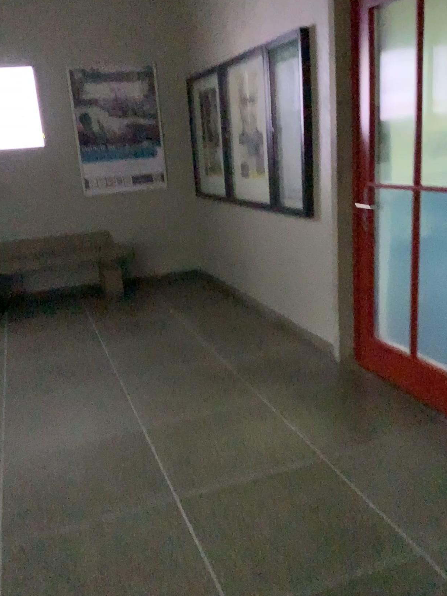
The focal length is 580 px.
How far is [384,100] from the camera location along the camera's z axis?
9.91ft

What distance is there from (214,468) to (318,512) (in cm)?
54

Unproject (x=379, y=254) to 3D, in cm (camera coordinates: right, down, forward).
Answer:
(88, -24, 328)

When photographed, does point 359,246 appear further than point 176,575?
Yes

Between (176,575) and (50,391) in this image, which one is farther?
(50,391)

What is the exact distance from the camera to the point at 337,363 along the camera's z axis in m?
3.69

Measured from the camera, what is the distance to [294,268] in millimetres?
4170

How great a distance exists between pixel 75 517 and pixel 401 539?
1.26 metres

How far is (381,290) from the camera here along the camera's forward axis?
3.29 m

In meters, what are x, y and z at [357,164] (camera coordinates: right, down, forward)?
(0.75, -0.75, 3.28)

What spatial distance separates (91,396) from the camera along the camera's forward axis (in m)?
3.49

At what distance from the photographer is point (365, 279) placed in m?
3.42

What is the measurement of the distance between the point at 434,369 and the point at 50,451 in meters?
1.96

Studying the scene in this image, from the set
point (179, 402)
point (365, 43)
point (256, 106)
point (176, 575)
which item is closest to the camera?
point (176, 575)

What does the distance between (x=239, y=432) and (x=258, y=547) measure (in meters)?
0.87

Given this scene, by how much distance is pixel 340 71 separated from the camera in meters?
3.32

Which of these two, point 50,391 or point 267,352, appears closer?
point 50,391

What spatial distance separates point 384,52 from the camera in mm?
2946

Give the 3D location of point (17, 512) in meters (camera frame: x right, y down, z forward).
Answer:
(-0.86, 0.89, 2.40)

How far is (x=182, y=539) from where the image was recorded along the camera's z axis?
216 centimetres

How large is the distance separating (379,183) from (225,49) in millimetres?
2290

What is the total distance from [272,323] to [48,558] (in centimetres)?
282

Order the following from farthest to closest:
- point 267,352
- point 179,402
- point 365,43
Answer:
point 267,352
point 179,402
point 365,43
